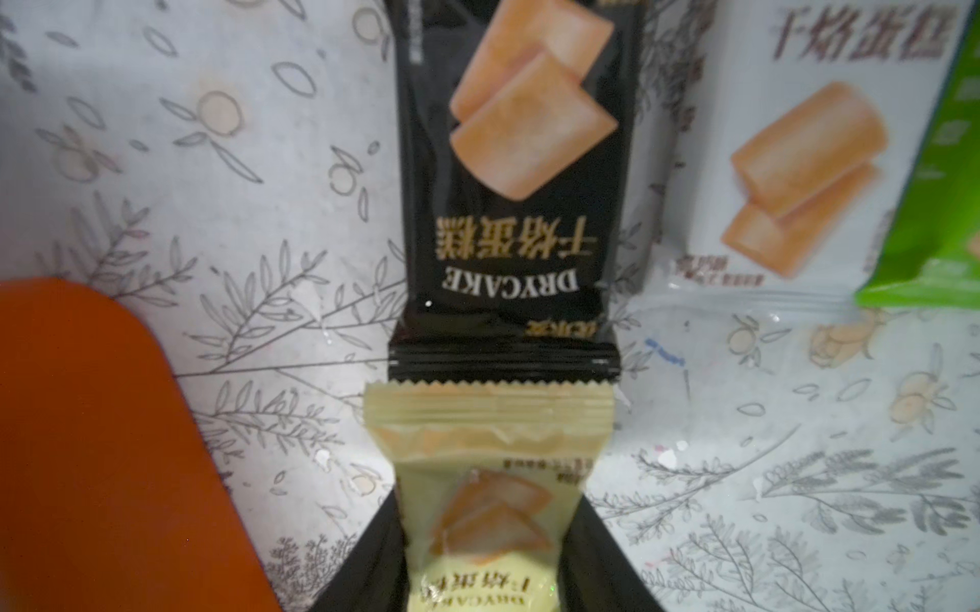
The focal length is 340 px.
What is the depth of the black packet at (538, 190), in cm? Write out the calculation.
Actual size ≈ 4.2 cm
Opposite edges: (402, 190), (625, 190)
Size in the image = 625 - 402 = 223 px
Depth = focal length × actual size / size in the image = 340 × 4.2 / 223 = 6.4 cm
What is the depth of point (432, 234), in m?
0.07
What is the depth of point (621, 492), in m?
0.11
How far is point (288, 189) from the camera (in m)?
0.08
